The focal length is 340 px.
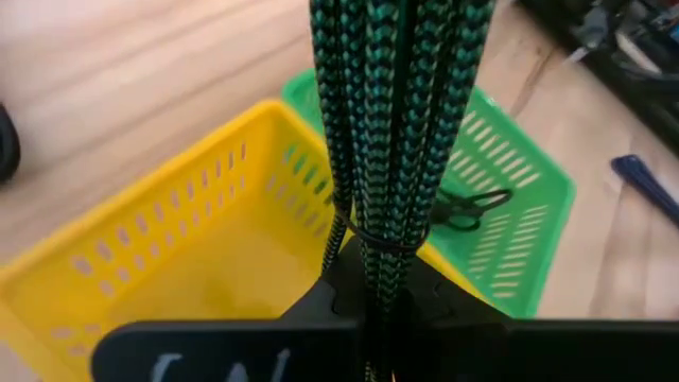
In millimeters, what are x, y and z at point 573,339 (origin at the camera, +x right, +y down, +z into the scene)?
(24, 15, 35)

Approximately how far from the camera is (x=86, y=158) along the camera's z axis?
159mm

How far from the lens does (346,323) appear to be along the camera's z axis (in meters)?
0.04

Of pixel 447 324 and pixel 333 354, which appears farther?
pixel 447 324

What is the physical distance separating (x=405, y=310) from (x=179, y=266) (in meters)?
0.12

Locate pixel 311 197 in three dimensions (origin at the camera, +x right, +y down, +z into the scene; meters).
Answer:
(-0.015, 0.002, 0.167)

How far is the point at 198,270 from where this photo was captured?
15.7 centimetres

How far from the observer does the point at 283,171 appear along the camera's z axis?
0.536 ft

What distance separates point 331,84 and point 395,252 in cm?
3.4

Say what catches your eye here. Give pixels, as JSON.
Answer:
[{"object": "bundled green-and-black braided cable", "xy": [393, 106]}, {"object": "black cable", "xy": [466, 204]}]

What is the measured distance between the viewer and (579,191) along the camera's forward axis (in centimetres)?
31.3

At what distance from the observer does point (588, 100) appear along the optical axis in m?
0.39

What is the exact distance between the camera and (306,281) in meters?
0.18

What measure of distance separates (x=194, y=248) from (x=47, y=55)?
0.406 feet

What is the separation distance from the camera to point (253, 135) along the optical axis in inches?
5.63

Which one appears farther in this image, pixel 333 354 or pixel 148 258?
pixel 148 258

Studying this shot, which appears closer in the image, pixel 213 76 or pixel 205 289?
pixel 205 289

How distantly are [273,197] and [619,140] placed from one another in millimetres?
407
